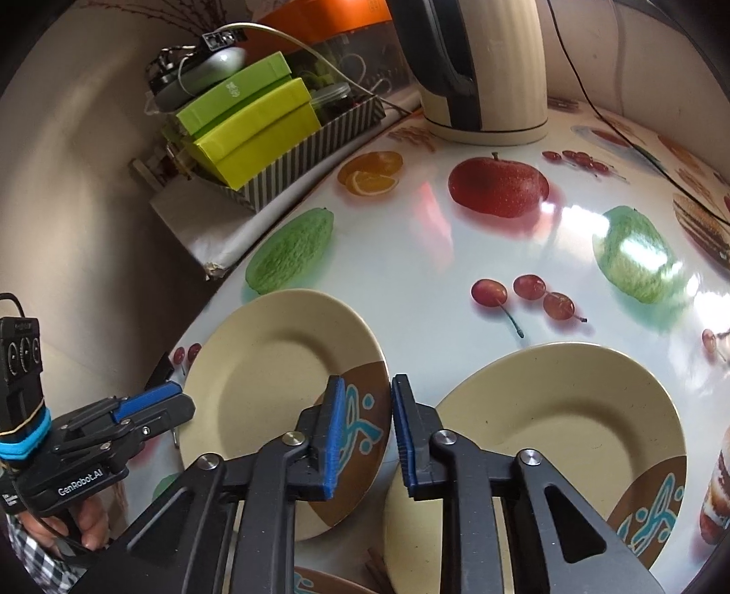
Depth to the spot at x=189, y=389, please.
Roughly 161 mm.

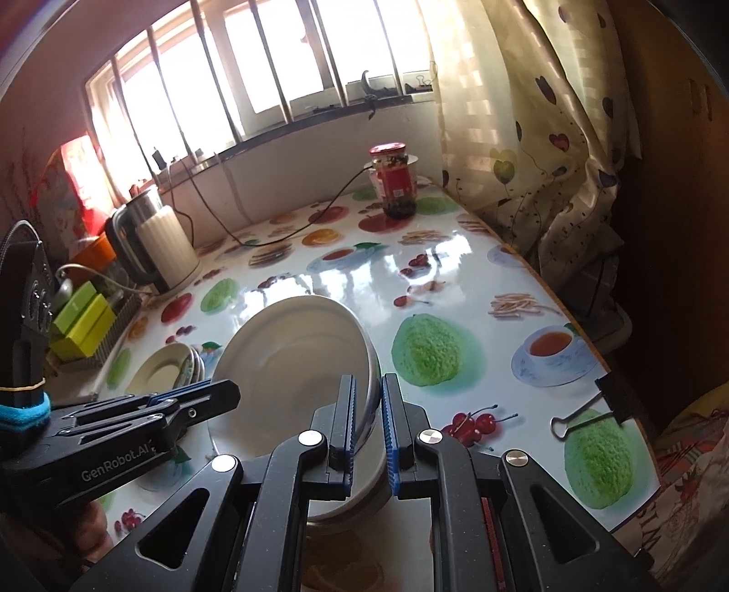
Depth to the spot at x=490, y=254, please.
Roughly 352 mm.

